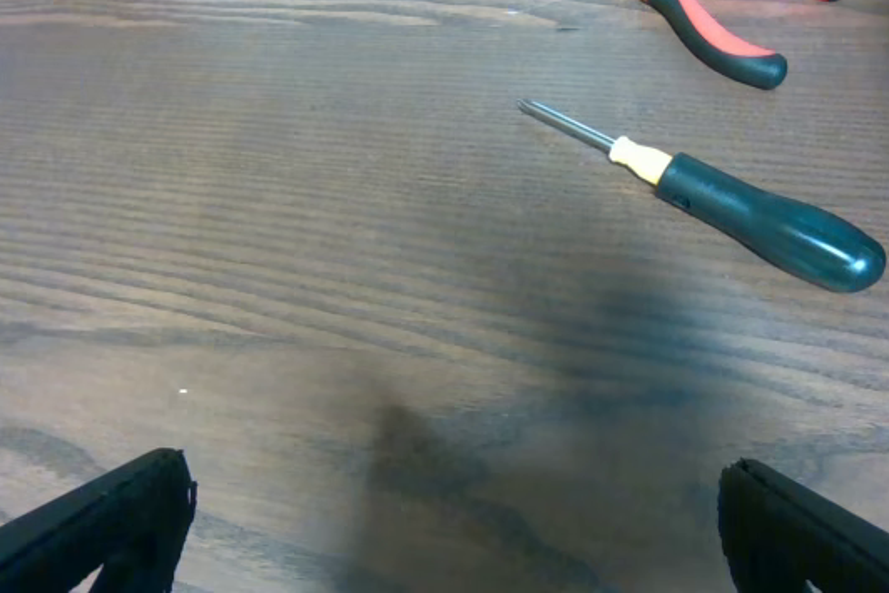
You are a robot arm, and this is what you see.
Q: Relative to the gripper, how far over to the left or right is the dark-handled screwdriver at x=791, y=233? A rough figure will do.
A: Right by 0.11 m.
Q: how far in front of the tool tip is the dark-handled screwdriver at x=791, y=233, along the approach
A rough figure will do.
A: 0.10 m.
